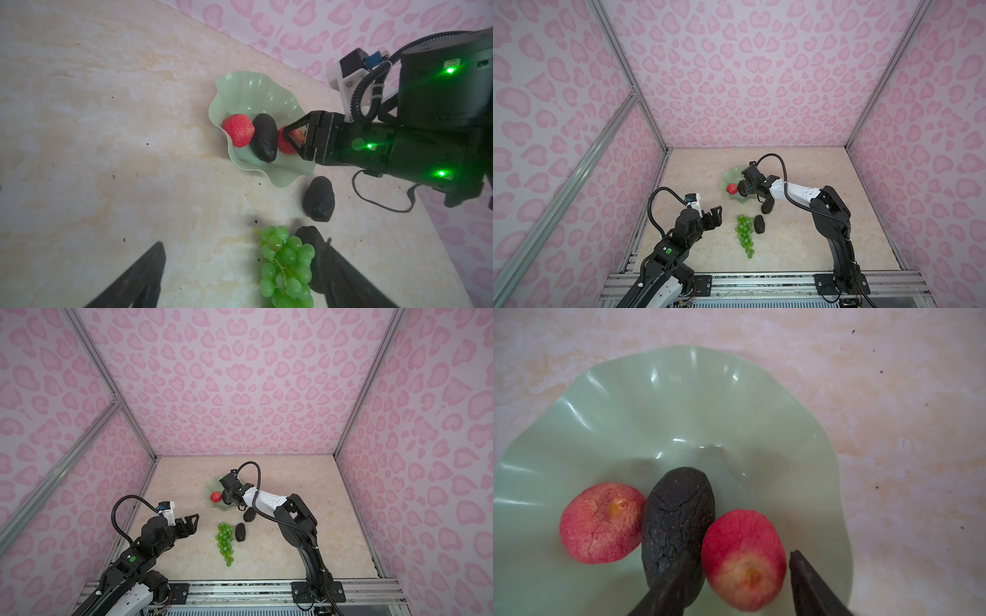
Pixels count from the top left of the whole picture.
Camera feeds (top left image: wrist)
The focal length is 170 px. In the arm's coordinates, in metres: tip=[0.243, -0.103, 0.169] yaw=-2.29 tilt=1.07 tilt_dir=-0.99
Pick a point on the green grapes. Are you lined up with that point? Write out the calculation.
Green grapes: pixel (285, 261)
Where the gripper would land if lowered straight down: (181, 261)
Error right in the image ≈ 0.125 m
Error up in the image ≈ -0.001 m
Image right, in the arm's axes = (cos(yaw), sin(yaw)) = (cos(-2.29), sin(-2.29)) = (-0.659, -0.752)
Image up, in the arm's axes = (-sin(yaw), cos(yaw)) = (0.752, -0.659)
Move = error right × image right + error up × image up = 0.125 × (-0.659, -0.752) + (-0.001) × (0.752, -0.659) = (-0.083, -0.093) m
New position = tip + move = (0.243, -0.103) + (-0.083, -0.093) = (0.160, -0.196) m
Length of the move = √((-0.083)² + (-0.093)²) = 0.125 m
Lined up (within 0.02 m)? 0.125 ≥ 0.02, so no
